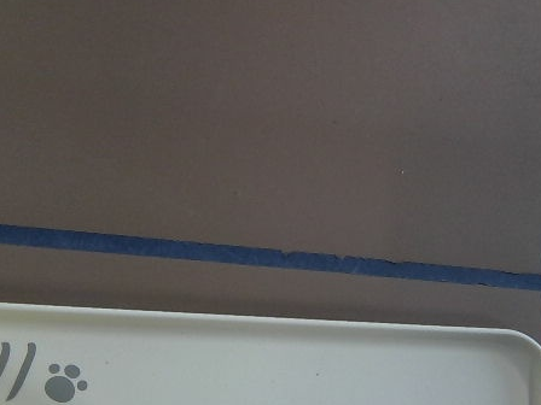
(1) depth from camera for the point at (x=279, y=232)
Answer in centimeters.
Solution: 31.0 centimeters
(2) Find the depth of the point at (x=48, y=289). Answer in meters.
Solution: 0.286 meters
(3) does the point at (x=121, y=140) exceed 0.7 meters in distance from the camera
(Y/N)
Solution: N
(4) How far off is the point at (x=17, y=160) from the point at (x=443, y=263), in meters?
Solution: 0.239 meters
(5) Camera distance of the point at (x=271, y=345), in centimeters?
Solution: 29.8 centimeters
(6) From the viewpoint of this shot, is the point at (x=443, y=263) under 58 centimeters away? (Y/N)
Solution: Y
